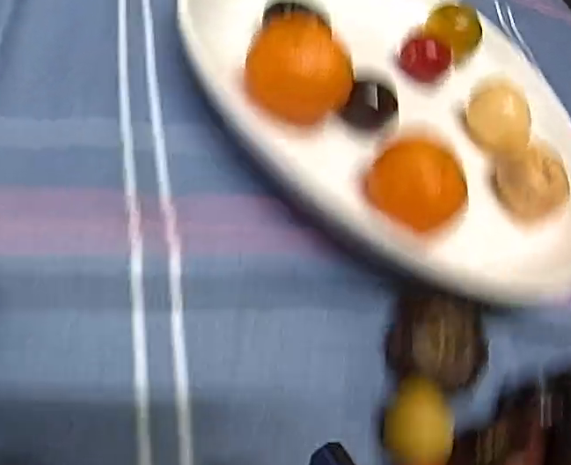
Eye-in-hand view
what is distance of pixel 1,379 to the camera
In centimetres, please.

14.3 cm

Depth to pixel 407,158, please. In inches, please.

8.4 in

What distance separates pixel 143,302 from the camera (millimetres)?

177 mm

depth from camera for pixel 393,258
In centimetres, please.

19.9 cm

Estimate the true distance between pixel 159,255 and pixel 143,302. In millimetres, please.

19 mm

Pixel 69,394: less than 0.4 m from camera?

yes

